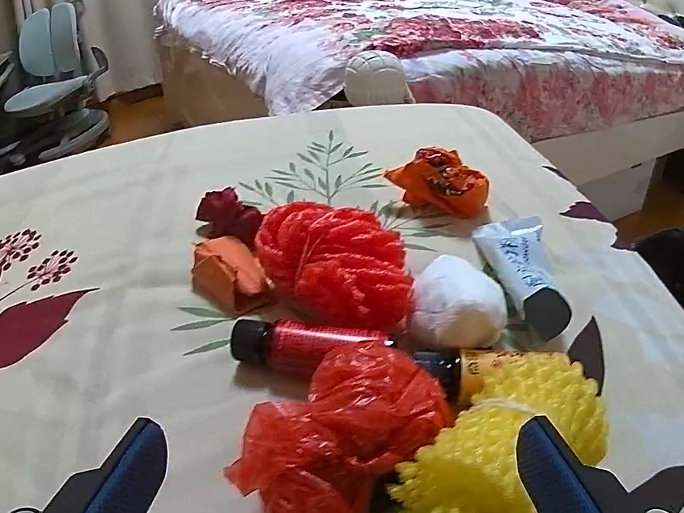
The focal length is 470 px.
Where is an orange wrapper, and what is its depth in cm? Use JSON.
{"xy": [432, 177], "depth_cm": 28.3}
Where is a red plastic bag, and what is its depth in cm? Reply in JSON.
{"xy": [313, 460], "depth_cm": 14.1}
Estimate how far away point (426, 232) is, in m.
0.286
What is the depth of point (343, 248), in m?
0.211
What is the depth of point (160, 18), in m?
1.599
